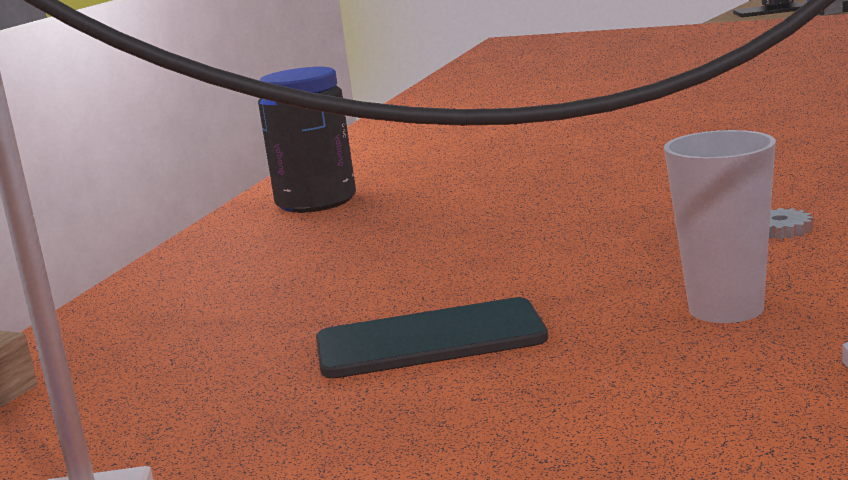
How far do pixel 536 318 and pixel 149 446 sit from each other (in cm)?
25.8

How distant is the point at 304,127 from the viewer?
42.19 inches

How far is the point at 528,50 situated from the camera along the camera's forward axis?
1.812 metres

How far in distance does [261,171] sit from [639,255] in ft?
3.299

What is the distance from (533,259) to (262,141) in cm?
96.8

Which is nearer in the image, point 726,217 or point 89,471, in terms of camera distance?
point 89,471

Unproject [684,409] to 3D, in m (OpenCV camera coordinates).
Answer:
(0.142, 0.092, 0.645)

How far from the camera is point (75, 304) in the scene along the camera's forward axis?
3.059 ft

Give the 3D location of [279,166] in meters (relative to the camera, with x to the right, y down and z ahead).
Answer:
(-0.133, -0.068, 1.092)

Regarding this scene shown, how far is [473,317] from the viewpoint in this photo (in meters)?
0.786

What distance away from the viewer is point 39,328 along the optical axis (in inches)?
22.18

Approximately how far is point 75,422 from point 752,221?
411 millimetres

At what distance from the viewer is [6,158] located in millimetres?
538

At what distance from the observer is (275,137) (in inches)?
42.62

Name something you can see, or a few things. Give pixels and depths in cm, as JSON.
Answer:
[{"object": "jar", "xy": [307, 145], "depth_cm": 107.7}, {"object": "gear", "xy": [789, 223], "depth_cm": 88.6}]

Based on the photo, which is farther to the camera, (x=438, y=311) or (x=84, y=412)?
(x=438, y=311)

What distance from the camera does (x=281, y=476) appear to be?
0.627 m

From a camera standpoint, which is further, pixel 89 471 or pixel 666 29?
pixel 666 29
